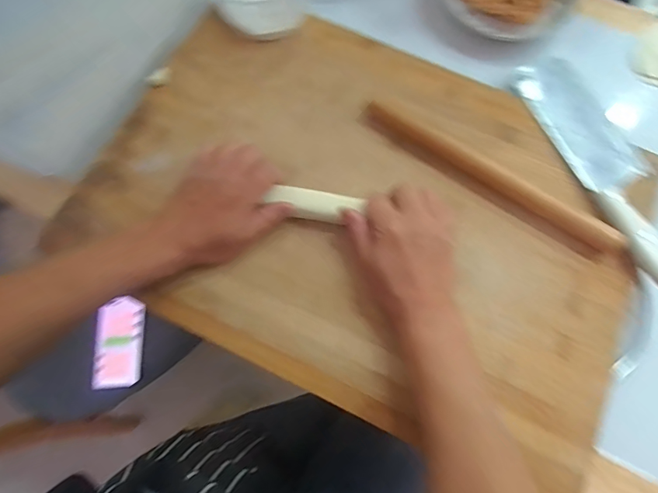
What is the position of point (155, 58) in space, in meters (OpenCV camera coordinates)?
(-0.202, -0.223, 0.517)

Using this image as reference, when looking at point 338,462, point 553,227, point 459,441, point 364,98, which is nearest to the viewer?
point 459,441

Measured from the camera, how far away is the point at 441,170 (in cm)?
46.4

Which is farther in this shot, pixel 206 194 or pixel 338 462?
pixel 338 462

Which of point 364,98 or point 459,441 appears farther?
point 364,98

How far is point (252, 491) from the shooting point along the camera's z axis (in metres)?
0.513

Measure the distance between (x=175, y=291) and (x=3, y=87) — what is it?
0.305 m

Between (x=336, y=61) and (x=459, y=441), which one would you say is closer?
(x=459, y=441)

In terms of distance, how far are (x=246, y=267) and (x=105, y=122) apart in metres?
0.278

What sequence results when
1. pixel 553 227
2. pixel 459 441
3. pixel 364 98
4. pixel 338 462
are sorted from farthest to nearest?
pixel 338 462, pixel 364 98, pixel 553 227, pixel 459 441

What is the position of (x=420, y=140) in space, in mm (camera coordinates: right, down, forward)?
(103, -119, 469)

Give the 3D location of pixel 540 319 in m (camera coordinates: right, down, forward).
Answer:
(0.209, 0.072, 0.413)

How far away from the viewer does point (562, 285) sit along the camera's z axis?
41.8 cm

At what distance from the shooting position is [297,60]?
0.497m

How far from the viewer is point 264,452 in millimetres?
552

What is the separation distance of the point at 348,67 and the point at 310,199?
17.6 cm

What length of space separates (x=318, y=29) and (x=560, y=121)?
30.4cm

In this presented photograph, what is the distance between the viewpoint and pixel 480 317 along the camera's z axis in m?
0.414

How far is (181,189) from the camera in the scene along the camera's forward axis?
0.418m

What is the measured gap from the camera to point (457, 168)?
46.3 cm

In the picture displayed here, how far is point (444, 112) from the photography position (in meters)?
0.475

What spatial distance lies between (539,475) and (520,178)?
28.1 cm

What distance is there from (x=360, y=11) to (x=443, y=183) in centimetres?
27.1
